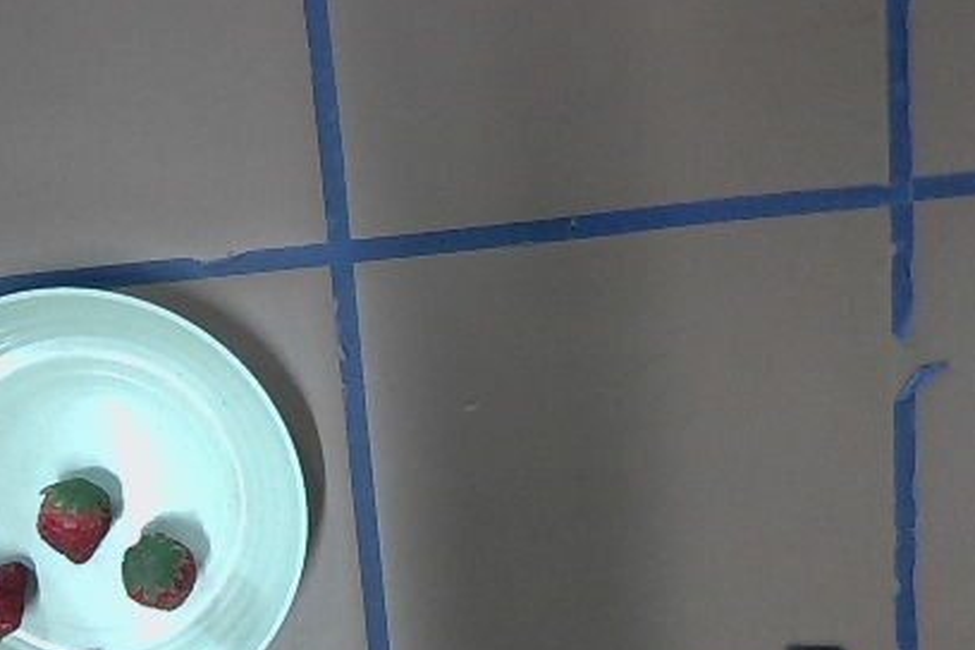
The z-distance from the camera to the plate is 49.3 centimeters.
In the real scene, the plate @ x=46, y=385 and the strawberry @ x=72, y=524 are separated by 6.6 centimeters, point to point.
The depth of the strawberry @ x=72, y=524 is 47.0 centimeters.
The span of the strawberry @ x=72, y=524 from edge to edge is 2.9 centimeters.
